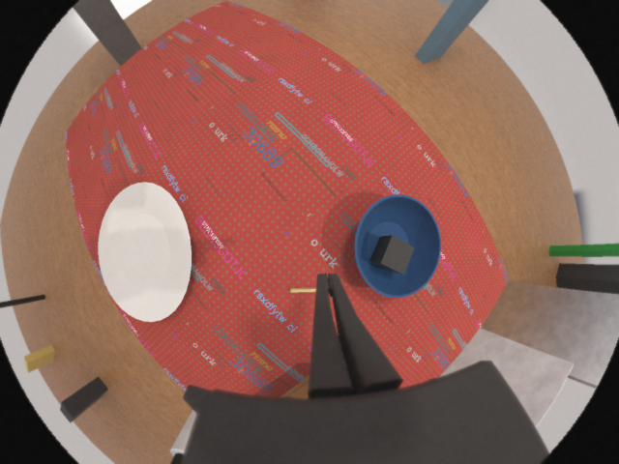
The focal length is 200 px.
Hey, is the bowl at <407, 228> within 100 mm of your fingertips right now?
No.

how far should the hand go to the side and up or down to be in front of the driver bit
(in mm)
Left 18 mm, down 73 mm.

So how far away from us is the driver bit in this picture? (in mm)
236 mm.

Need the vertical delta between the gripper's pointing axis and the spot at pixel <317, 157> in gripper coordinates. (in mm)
Up 81 mm.

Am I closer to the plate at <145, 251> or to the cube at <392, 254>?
The cube.

